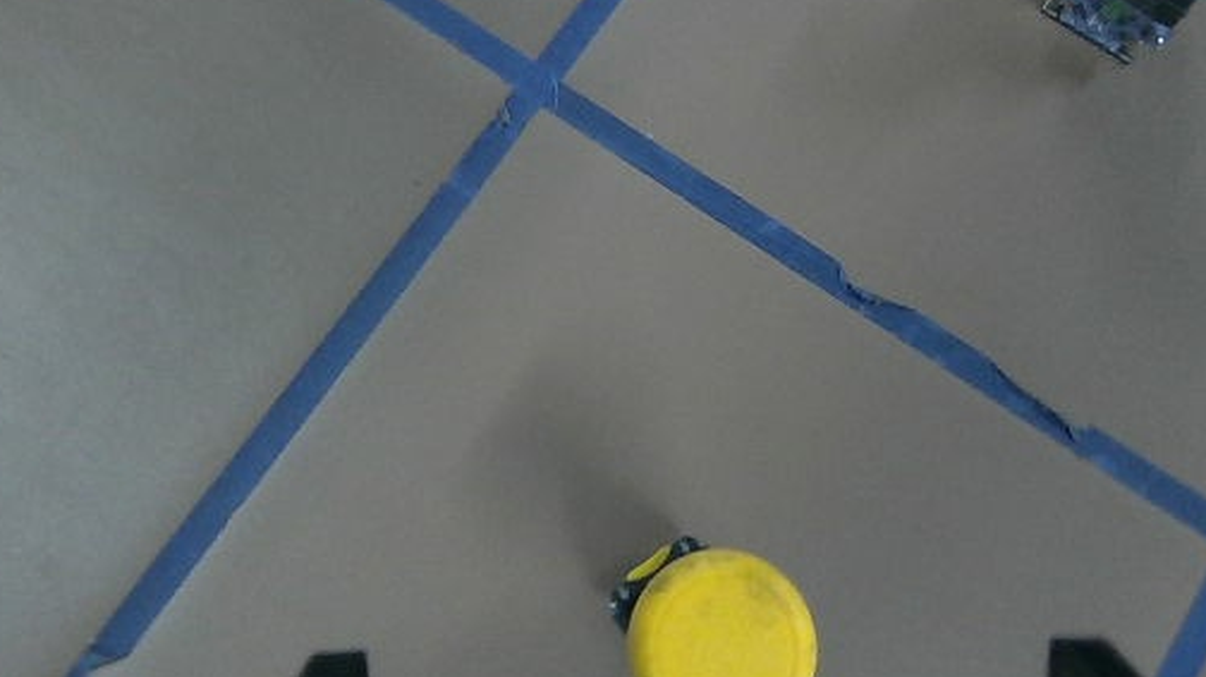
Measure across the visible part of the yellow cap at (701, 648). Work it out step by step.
Physical size ≈ 4.0 cm
Edges: (628, 648), (814, 648)
Apparent size = 814 − 628 = 186 px
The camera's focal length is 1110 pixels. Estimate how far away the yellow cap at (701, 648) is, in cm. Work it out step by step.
Depth = focal length × physical size ÷ apparent size = 1110 × 4.0 ÷ 186 = 23.9 cm
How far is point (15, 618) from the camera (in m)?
0.297
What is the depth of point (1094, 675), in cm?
13.2
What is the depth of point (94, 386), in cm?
31.2
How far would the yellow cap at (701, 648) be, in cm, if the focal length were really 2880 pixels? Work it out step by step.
Depth = focal length × physical size ÷ apparent size = 2880 × 4.0 ÷ 186 = 61.9 cm
